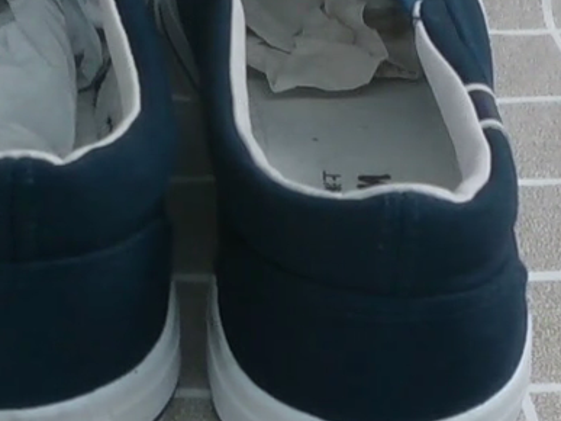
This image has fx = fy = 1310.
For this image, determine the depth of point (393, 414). Roughly 10.1 in.
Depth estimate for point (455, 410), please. Roughly 10.3 in.
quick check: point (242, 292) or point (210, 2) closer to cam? Point (242, 292).
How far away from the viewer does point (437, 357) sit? Roughly 9.9 in.
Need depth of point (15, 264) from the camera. Roughly 9.4 in.
